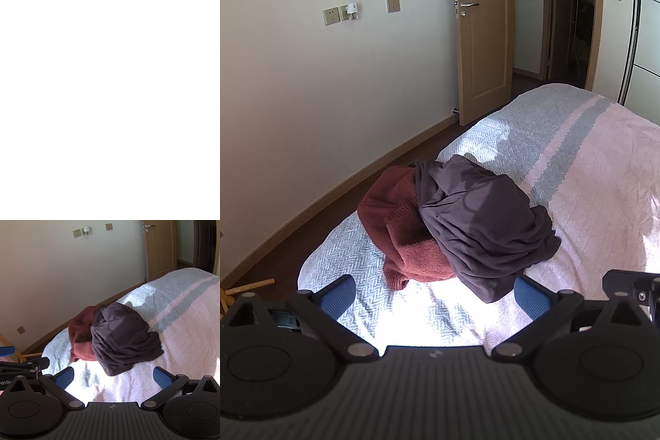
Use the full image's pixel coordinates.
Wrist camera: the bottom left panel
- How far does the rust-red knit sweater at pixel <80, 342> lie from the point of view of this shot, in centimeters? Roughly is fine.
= 48
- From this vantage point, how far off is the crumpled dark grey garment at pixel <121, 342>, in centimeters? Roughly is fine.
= 43
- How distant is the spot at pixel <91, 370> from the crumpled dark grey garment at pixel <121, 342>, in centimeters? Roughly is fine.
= 15
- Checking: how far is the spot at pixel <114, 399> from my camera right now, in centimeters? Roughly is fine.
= 36
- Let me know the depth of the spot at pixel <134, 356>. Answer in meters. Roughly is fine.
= 0.43
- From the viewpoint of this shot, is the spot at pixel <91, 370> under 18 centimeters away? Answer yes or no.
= no
